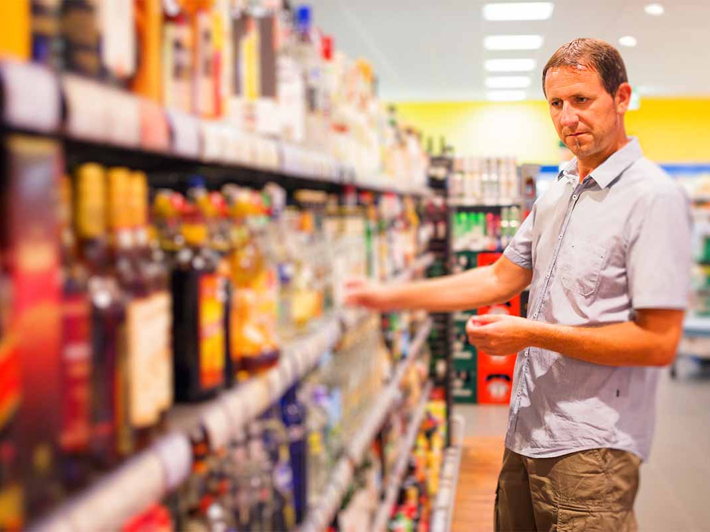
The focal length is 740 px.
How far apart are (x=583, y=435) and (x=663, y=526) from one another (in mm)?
1360

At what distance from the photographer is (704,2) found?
8.53 ft

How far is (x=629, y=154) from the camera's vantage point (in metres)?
1.72

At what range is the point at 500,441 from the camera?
2.10 metres

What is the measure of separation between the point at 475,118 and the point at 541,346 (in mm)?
1313

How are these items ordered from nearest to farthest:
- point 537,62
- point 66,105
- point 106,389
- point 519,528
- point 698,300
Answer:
point 66,105 < point 106,389 < point 519,528 < point 537,62 < point 698,300

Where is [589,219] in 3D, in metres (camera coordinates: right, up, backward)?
(0.55, 0.11, -1.73)

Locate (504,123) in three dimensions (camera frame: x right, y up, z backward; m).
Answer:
(0.51, 0.49, -2.52)

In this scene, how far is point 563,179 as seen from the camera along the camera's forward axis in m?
1.88

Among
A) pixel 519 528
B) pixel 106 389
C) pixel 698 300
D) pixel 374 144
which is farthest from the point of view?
pixel 698 300

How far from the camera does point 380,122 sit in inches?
123

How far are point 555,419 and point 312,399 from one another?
0.60 m

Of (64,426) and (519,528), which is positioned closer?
(64,426)

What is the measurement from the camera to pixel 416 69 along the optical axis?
460 cm

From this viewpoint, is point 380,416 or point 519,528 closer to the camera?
point 519,528

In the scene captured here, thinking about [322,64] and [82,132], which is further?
[322,64]

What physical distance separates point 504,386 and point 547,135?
3.28 ft

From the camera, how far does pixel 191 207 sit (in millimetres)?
1251

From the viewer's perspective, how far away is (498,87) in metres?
3.00

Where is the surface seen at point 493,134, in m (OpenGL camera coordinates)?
(0.47, 0.44, -2.48)

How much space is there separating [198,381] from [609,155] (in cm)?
110

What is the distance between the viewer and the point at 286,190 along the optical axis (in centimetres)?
257

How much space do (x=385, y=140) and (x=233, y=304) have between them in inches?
80.6
